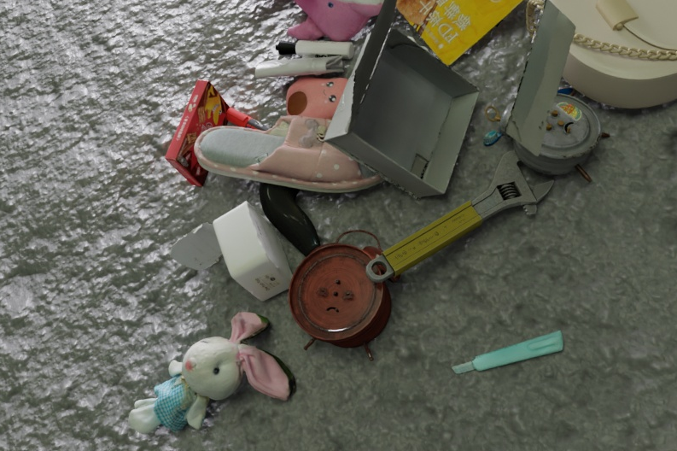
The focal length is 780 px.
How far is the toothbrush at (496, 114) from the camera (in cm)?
101.3
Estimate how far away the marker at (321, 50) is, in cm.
118.9
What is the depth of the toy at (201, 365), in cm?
95.5
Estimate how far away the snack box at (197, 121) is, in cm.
114.5
